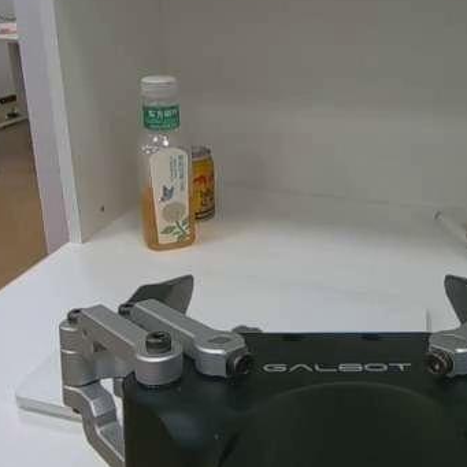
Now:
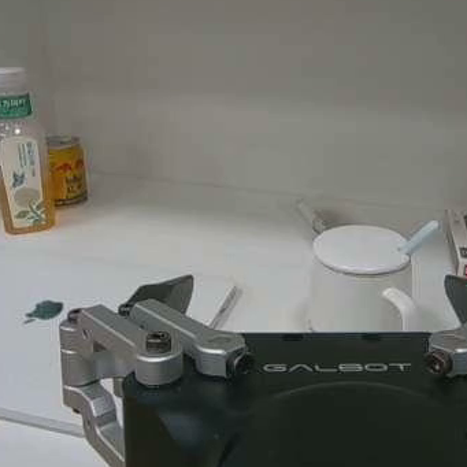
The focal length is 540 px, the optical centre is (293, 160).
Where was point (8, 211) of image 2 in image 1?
[154, 226]
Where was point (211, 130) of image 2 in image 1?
[338, 141]
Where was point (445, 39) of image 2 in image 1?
out of view
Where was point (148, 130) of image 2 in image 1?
[269, 140]
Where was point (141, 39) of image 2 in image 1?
[269, 45]
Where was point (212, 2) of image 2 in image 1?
[350, 8]
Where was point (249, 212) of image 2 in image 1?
[390, 227]
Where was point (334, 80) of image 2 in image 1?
out of view
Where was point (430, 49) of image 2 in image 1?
out of view
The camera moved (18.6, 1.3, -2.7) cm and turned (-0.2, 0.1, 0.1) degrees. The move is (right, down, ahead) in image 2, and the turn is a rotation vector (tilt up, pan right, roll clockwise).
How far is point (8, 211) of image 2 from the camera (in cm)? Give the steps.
Same point in image 1: (154, 226)
Lens distortion: small
Corrected for the turn = (154, 226) rotated by (0.2, -0.1, -0.1) degrees = (153, 224)
Parallax in x = 153 - 8 = 145 px
Pixels from centre = 153 - 293 = -140 px
Depth = (focal length * move right - pixels from centre * move ahead) / parallax = (540 * 18.6 - (-140) * (-2.7)) / 145 = (10044 - 378) / 145 = 9666 / 145 = 66.7 cm
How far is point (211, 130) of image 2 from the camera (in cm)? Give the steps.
Same point in image 1: (338, 141)
Lens distortion: small
Corrected for the turn = (338, 141) rotated by (0.2, -0.1, -0.1) degrees = (337, 139)
Parallax in x = 337 - 211 = 126 px
Pixels from centre = 337 - 293 = 44 px
Depth = (focal length * move right - pixels from centre * move ahead) / parallax = (540 * 18.6 - 44 * (-2.7)) / 126 = (10044 - (-118.8)) / 126 = 10162.8 / 126 = 80.7 cm
